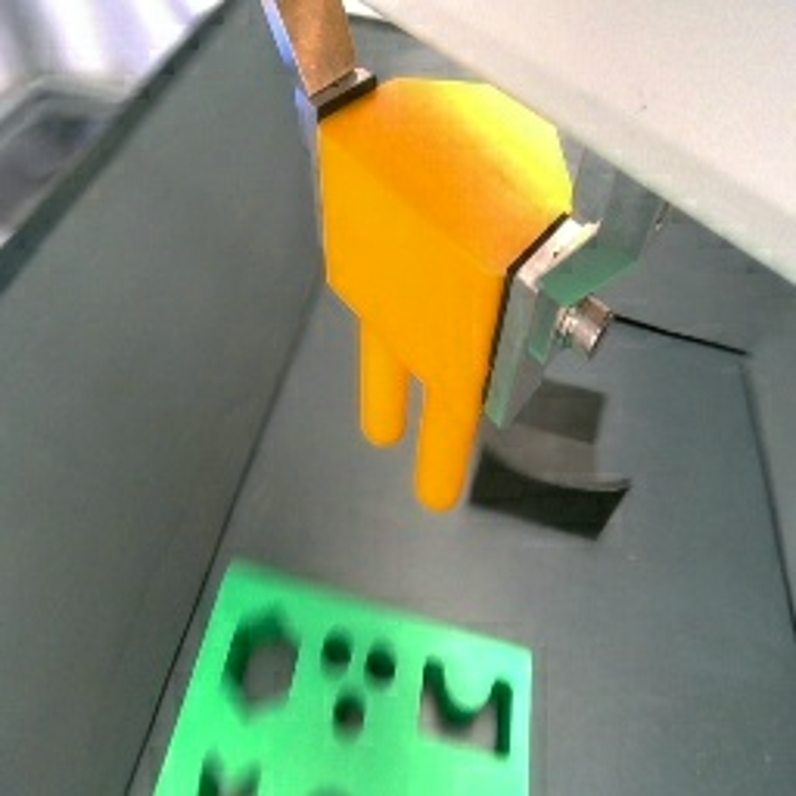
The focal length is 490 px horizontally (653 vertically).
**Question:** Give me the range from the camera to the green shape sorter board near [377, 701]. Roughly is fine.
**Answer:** That's 33 cm.

